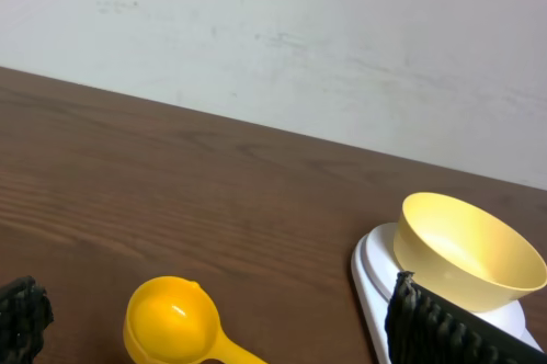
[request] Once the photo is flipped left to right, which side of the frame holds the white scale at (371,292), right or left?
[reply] left
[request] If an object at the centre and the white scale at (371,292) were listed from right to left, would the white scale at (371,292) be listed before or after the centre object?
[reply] before
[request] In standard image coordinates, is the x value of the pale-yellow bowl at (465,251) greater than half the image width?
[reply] yes
